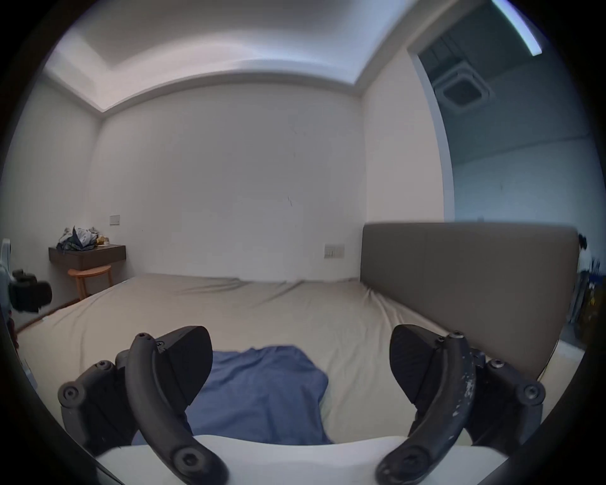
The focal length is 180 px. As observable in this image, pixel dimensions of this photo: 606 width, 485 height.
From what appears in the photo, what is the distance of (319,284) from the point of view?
140.0 centimetres

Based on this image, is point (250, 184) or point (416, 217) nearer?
point (416, 217)

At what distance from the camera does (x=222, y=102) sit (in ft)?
3.977

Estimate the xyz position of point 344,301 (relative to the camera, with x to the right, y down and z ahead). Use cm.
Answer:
(25.8, 36.4, 106.4)

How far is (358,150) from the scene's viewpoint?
1473 millimetres

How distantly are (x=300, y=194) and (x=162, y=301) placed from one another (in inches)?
49.15

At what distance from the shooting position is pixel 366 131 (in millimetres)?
1432

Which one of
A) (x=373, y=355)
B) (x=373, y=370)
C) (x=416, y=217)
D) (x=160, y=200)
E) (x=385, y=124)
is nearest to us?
(x=373, y=370)

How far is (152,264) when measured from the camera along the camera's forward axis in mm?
1231

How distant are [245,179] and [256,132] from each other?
1.419 ft

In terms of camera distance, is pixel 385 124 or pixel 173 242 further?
pixel 173 242

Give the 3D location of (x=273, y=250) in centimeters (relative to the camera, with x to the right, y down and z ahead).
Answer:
(-23.9, 6.2, 142.0)

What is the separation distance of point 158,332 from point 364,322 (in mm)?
940

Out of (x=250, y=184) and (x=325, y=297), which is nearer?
(x=325, y=297)

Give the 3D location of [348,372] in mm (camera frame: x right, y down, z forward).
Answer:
(143, 409, 462)

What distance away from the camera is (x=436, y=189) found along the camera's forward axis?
2.482 ft

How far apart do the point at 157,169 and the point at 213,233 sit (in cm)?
84.8

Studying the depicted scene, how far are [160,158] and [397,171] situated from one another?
197.3 cm

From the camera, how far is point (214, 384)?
1.168ft

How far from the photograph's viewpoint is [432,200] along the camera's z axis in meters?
0.791

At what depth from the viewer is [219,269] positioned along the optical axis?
4.435 feet

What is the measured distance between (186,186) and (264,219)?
2.453 ft

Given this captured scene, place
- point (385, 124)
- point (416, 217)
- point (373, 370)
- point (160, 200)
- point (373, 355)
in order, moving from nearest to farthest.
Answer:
point (373, 370) → point (373, 355) → point (416, 217) → point (385, 124) → point (160, 200)
